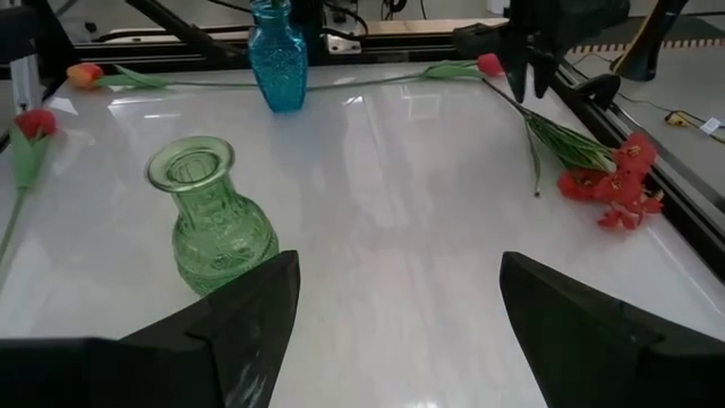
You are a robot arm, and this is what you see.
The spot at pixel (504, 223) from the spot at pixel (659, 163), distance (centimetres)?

20.8

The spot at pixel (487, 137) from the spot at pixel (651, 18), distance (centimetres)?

260.1

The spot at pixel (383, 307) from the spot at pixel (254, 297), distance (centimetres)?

23.6

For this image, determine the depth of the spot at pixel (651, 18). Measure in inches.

87.6

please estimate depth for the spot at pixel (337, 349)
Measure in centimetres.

27.6

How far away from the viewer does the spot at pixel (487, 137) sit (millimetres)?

462

